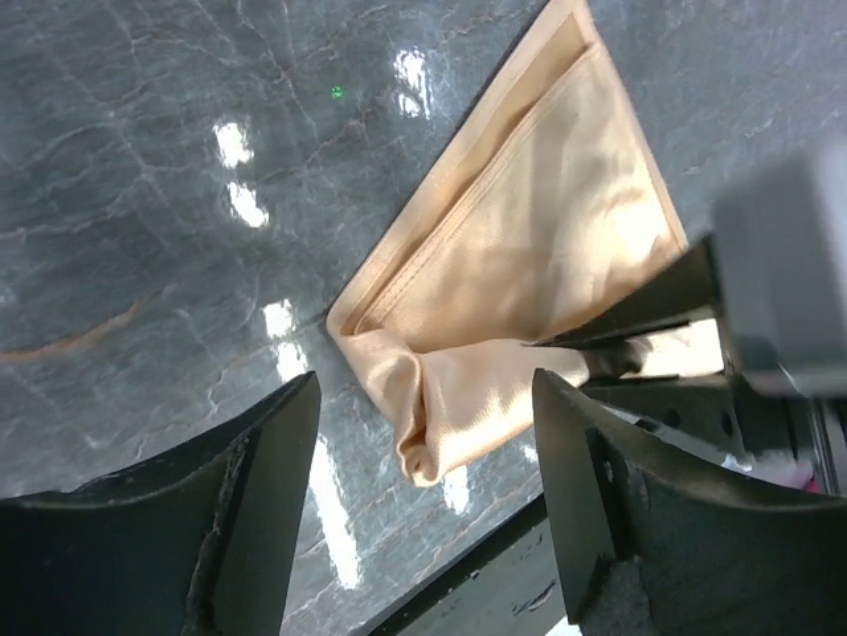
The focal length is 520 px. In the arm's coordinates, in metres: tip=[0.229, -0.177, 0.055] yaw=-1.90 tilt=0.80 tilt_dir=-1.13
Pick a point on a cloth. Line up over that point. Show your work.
Cloth: at (543, 217)
Where the gripper would land: (351, 338)
Gap right in the image ≈ 0.100 m
Gap up in the image ≈ 0.031 m
Image right, in the arm's axes = (cos(yaw), sin(yaw)) = (cos(-1.90), sin(-1.90)) = (-0.323, -0.946)
Image up, in the arm's axes = (-sin(yaw), cos(yaw)) = (0.946, -0.323)
Move = gap right · image right + gap up · image up = 0.100 · (-0.323, -0.946) + 0.031 · (0.946, -0.323) = (-0.003, -0.105) m
New position = tip + move = (0.229, -0.177) + (-0.003, -0.105) = (0.226, -0.282) m
Length of the move = √((-0.003)² + (-0.105)²) = 0.105 m
Lined up before moving (within 0.02 m)? 0.105 ≥ 0.02, so no
